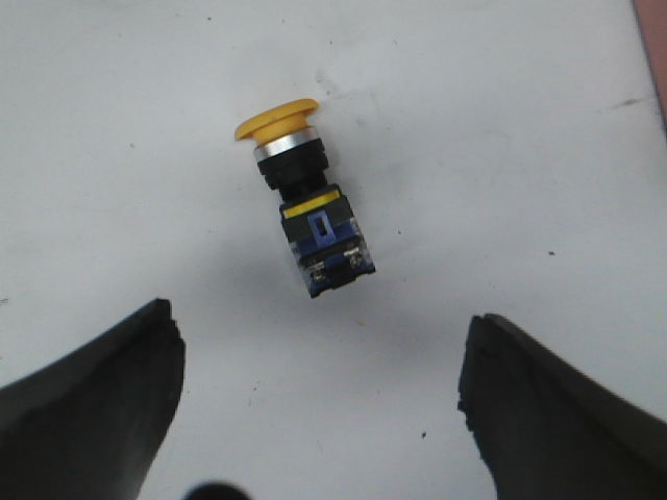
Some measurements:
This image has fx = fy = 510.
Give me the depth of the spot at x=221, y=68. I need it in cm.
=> approximately 23.0 cm
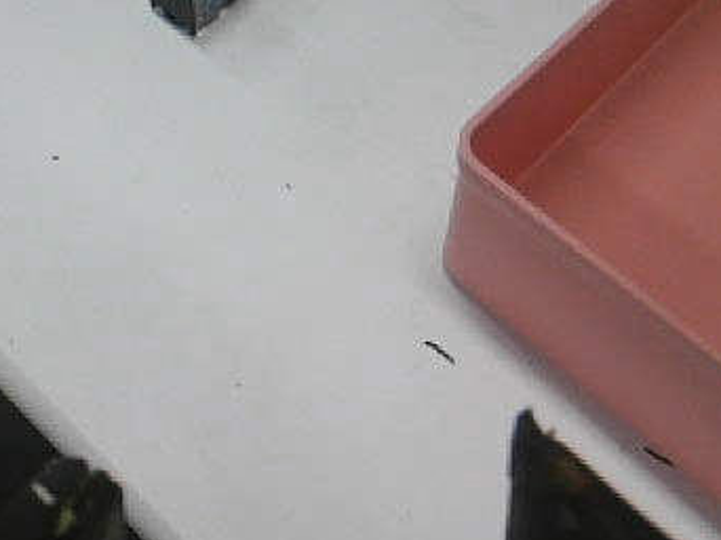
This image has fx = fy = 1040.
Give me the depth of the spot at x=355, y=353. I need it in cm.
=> approximately 44.0 cm
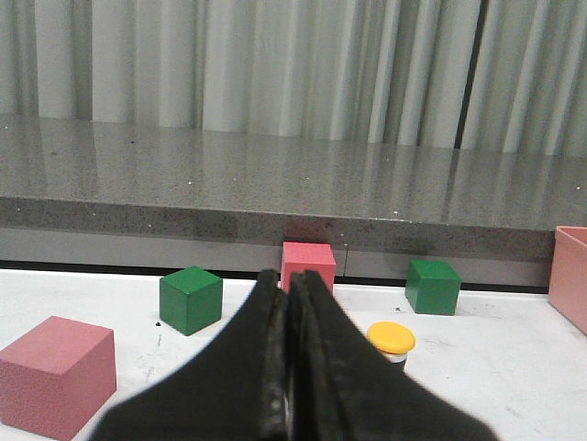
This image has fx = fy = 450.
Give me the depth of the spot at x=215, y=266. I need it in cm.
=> approximately 59.2 cm
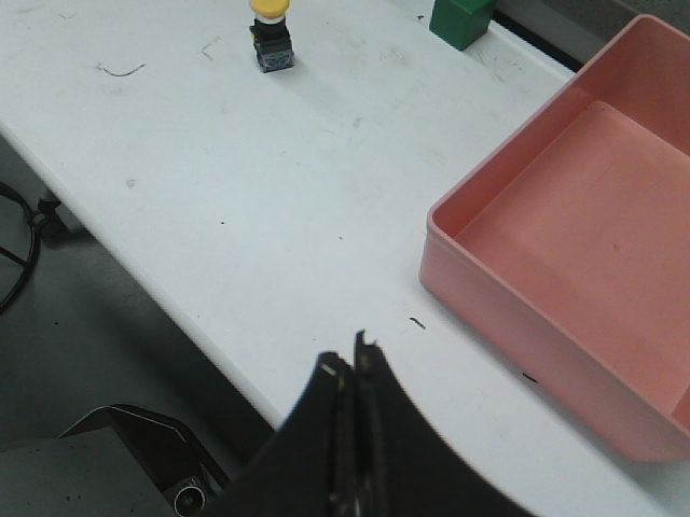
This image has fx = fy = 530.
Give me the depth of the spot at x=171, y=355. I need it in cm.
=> approximately 113.6 cm
